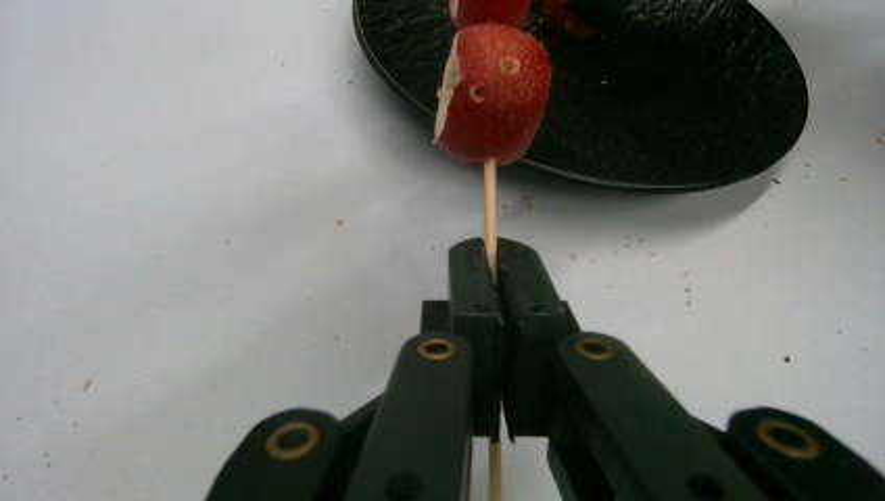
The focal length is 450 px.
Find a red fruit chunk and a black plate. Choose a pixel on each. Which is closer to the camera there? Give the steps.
Red fruit chunk: at (493, 92), depth ≈ 9.4 cm
Black plate: at (677, 111), depth ≈ 19.9 cm
Depths: 9.4 < 19.9
Closer to the camera: red fruit chunk
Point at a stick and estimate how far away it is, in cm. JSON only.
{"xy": [489, 170], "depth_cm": 10.8}
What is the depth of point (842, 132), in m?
0.221
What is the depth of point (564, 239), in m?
0.165
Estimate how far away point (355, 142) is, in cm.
18.0
